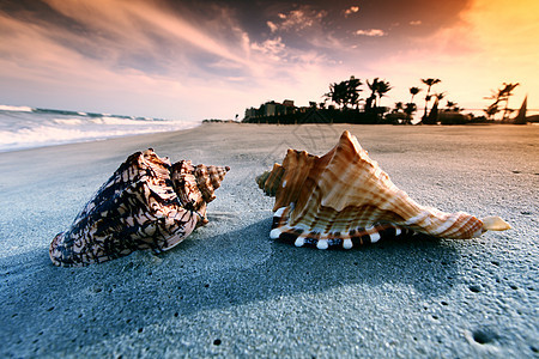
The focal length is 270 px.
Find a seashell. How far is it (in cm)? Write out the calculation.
Location: (352, 202)
Edges: (256, 181), (506, 229)
Size in the image = √((506 - 256)² + (229 - 181)²) = 255 px
Actual size ≈ 14.0 cm
Depth = focal length · actual size / size in the image = 270 · 14.0 / 255 = 14.8 cm
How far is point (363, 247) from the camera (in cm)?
15.0
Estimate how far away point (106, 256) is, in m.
0.15
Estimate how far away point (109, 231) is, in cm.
14.5
